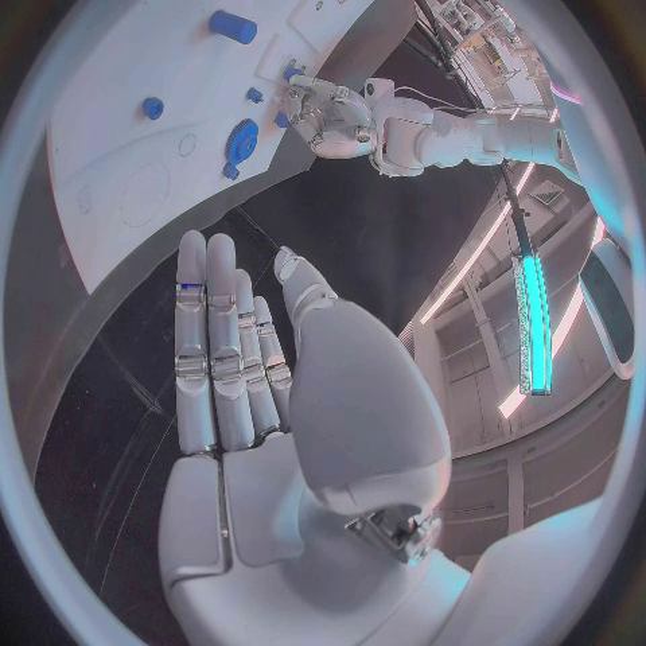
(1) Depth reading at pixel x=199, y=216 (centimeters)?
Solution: I'd say 25.3 centimeters.
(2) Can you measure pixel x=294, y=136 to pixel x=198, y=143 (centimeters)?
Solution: That's roughly 30.6 centimeters.
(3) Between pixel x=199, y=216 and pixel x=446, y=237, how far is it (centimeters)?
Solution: Around 142.4 centimeters, point to point.
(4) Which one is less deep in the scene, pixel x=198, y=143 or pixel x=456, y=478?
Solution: It looks like pixel x=198, y=143 is nearer.
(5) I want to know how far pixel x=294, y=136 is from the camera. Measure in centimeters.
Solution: 36.0 centimeters.
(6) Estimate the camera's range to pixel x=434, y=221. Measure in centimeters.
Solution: Pixel x=434, y=221 sits about 101.2 centimeters away.
